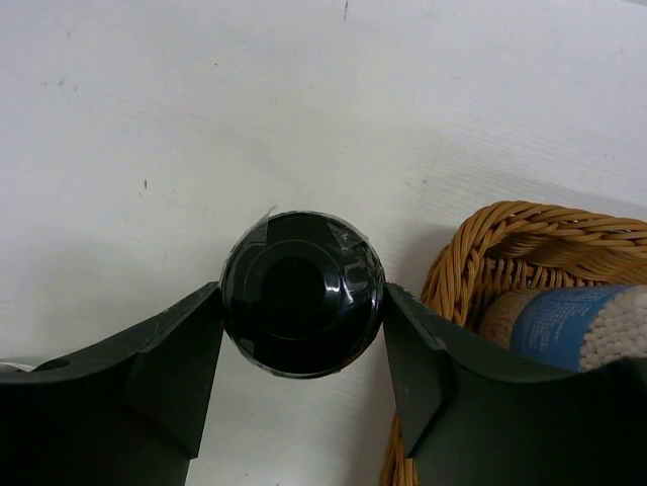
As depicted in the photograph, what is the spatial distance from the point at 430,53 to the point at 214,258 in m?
0.199

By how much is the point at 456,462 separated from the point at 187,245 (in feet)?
0.667

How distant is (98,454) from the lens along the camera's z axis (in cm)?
6.7

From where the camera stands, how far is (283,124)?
25.6 cm

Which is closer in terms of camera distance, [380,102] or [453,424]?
[453,424]

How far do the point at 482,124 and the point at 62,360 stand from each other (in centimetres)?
26.4

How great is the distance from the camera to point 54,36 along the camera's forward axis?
26.5cm

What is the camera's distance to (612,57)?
0.270 m

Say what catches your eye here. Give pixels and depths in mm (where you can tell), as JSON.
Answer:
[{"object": "wicker tray", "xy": [504, 243]}, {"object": "black-capped bottle", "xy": [301, 288], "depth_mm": 125}]

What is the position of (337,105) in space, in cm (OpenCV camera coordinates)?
(1.4, -9.4, 25.9)

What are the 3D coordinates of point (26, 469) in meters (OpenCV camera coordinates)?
(-0.040, 0.031, 0.054)

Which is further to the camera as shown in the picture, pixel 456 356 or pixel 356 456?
pixel 356 456

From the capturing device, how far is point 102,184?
24.8cm

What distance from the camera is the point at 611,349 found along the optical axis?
12.7 cm

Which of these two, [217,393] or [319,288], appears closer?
[319,288]

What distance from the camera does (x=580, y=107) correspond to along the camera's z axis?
0.263m

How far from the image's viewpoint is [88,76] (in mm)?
260

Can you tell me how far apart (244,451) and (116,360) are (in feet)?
0.570
